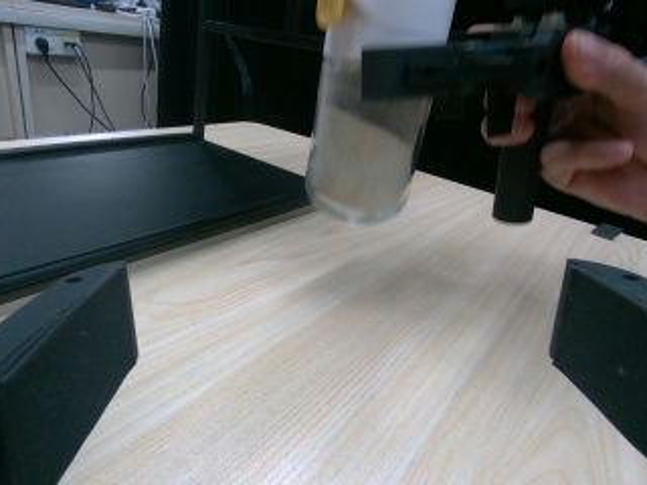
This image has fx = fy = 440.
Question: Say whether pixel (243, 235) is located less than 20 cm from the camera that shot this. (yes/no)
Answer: No

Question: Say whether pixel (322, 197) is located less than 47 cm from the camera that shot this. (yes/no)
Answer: Yes

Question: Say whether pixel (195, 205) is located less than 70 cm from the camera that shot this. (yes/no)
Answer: Yes

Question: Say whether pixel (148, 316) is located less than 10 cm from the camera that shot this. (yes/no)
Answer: No

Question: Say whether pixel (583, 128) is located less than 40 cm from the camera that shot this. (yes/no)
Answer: Yes

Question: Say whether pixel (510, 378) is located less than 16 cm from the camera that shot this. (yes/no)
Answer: No

